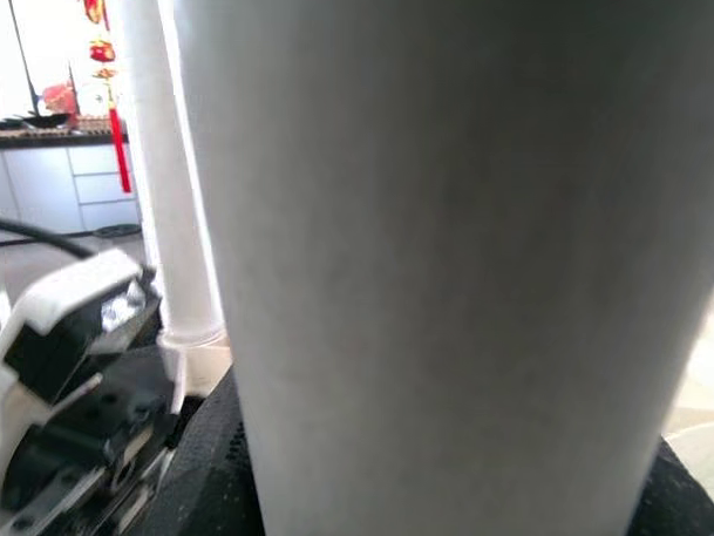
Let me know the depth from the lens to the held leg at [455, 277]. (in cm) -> approximately 4.6 centimeters
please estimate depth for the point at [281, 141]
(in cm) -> approximately 4.6 centimeters
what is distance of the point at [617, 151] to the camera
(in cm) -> approximately 4.2 centimeters
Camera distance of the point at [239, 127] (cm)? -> approximately 4.7 centimeters
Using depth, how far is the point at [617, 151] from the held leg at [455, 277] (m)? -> approximately 0.018 meters
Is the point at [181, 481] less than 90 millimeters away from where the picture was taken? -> yes
